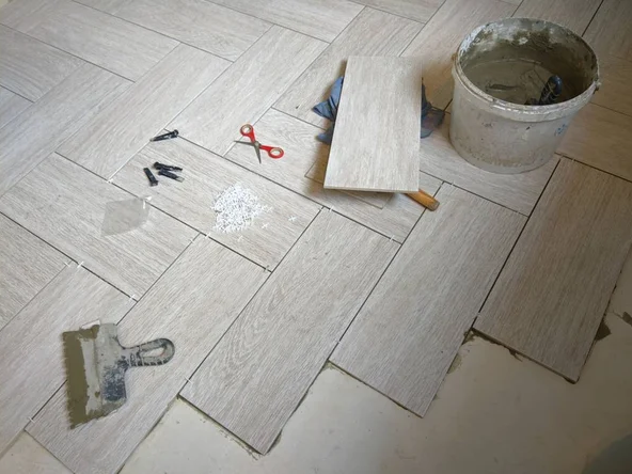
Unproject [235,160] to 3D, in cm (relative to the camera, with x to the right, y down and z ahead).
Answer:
(-23, -22, 143)

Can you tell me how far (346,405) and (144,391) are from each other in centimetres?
44

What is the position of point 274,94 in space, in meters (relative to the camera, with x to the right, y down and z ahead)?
(-0.13, -0.45, 1.57)

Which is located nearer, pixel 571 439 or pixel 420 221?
pixel 571 439

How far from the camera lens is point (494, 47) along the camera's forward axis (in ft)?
4.38

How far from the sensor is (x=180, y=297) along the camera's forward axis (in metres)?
1.21

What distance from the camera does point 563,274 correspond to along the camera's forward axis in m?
1.17

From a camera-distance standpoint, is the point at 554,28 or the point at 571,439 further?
the point at 554,28

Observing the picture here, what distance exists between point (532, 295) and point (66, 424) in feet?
3.53

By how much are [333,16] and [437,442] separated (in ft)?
4.68

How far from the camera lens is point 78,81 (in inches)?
65.6

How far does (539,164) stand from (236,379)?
38.0 inches

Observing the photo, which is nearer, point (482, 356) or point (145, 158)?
point (482, 356)

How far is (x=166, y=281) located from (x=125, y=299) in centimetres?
10

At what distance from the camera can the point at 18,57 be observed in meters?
1.75

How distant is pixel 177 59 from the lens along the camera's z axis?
1.69 meters

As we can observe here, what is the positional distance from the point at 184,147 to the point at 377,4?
89cm

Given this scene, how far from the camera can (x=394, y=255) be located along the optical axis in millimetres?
1231

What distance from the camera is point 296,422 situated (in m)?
1.05

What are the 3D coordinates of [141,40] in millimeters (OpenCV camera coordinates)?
(-619, -699, 1762)

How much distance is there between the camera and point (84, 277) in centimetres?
126

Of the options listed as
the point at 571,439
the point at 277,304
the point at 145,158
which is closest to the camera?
the point at 571,439

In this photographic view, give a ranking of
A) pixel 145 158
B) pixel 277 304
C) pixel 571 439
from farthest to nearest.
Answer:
pixel 145 158
pixel 277 304
pixel 571 439
